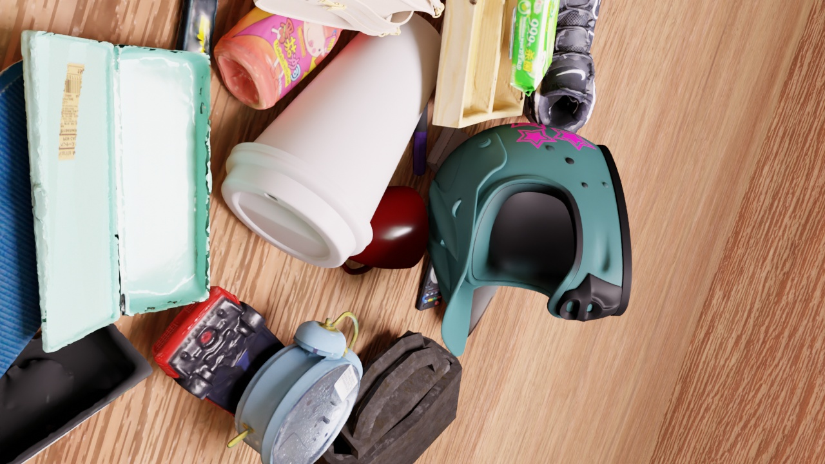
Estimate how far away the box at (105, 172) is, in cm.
39.0
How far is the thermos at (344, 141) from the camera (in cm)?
51.4
